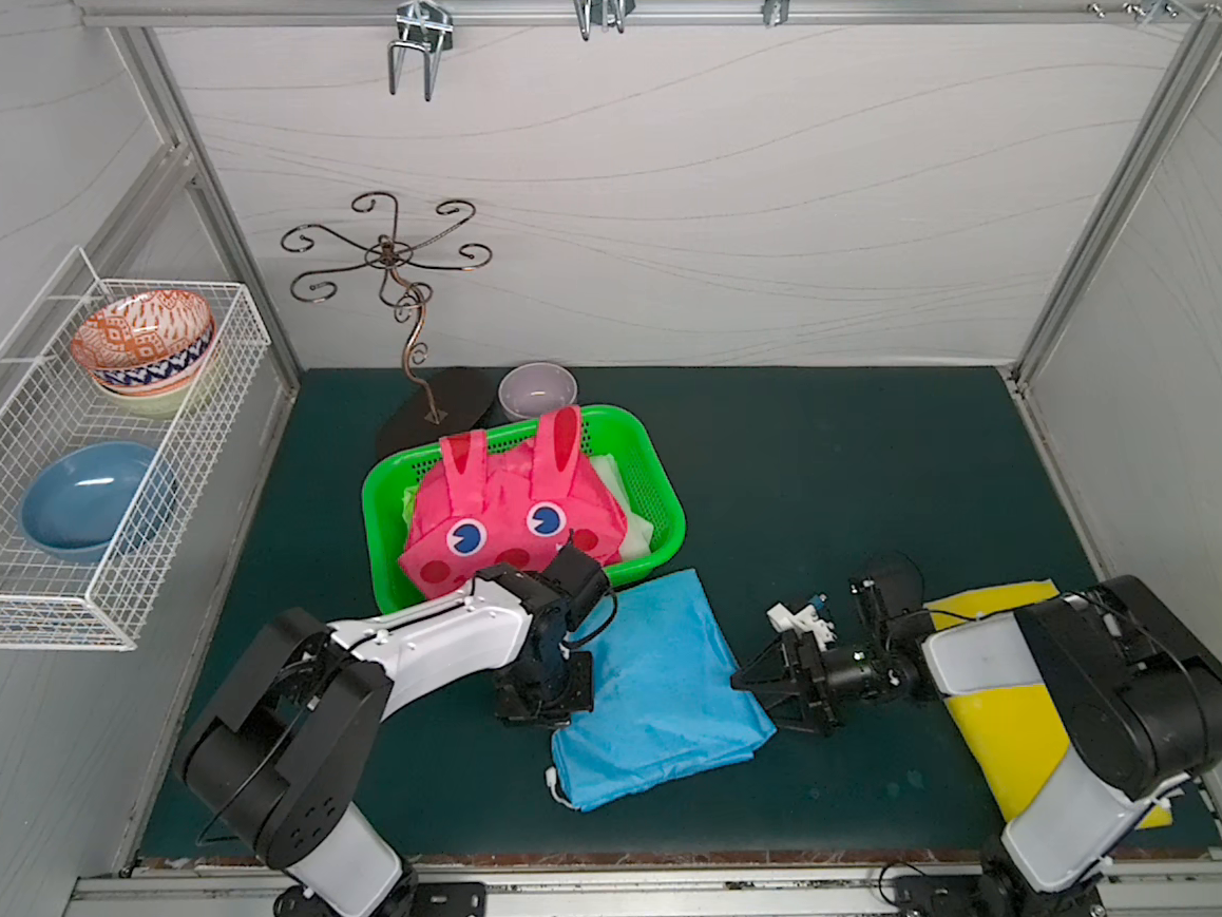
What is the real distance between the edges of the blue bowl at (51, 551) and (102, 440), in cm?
9.9
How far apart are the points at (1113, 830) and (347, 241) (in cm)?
95.3
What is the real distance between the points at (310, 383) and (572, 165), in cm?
57.5
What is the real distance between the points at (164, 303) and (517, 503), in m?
0.450
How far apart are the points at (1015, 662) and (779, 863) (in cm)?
35.6
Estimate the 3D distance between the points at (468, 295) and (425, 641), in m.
0.731
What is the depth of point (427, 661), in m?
0.536
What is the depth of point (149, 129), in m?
0.906
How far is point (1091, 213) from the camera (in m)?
1.057
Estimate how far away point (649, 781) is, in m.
0.826
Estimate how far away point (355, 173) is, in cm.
100.0
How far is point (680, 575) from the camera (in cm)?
96.4
